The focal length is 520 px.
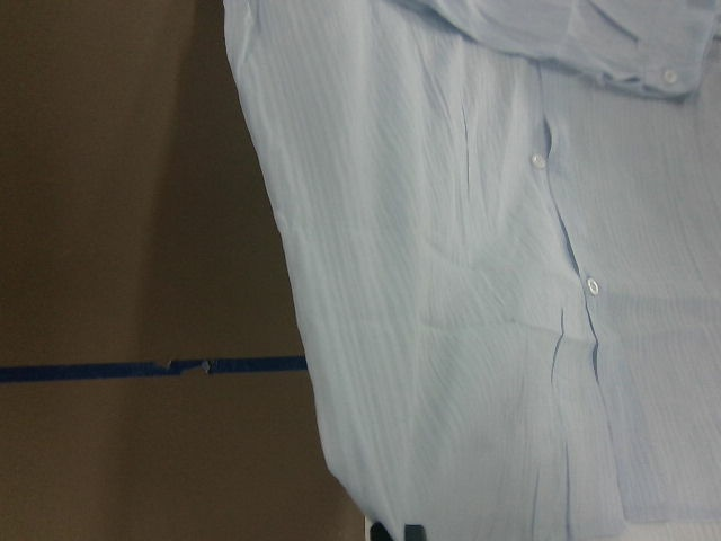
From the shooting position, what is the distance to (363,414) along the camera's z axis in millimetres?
208

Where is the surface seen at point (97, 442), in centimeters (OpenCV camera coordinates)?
(-16.7, 10.7, 33.1)

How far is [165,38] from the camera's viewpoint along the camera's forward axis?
35.1 centimetres

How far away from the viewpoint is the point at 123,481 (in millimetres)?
334

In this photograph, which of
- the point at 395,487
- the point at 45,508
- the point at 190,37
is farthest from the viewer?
the point at 190,37

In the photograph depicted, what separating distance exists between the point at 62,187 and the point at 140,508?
0.695ft

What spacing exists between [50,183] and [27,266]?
0.178 feet

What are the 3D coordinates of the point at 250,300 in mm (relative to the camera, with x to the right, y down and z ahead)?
(-76, 18, 361)

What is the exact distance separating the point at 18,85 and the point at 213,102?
0.119 m

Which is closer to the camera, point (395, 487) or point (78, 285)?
point (395, 487)

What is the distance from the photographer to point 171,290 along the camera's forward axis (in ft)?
1.143

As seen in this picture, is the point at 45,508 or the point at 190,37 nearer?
the point at 45,508

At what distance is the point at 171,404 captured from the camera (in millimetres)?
343

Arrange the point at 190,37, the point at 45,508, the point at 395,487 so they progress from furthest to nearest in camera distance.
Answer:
the point at 190,37 > the point at 45,508 > the point at 395,487

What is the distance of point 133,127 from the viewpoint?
345mm

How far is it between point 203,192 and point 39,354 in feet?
0.475

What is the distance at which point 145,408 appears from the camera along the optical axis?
33.9 centimetres

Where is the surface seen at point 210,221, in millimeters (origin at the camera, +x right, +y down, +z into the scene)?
(-102, -35, 356)

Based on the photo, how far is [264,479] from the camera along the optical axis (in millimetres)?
356

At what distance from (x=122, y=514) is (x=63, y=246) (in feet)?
0.574

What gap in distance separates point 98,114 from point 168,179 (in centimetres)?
5.9

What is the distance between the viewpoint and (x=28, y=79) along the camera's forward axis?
33.0 cm
